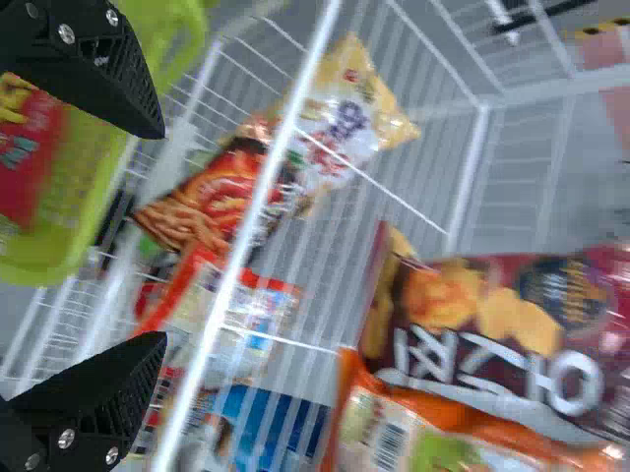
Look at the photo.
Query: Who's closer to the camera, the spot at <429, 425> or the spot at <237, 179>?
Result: Closer: the spot at <429, 425>
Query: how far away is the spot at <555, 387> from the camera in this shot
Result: Roughly 29.1 centimeters from the viewpoint.
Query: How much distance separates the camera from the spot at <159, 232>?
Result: Around 47.9 centimeters.
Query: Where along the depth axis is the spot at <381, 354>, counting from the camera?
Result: About 35.3 centimeters.
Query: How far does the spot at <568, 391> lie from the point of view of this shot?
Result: Close to 29.0 centimeters.
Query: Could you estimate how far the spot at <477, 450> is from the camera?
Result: About 29.3 centimeters.
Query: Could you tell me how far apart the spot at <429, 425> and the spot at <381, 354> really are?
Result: Around 7.0 centimeters.
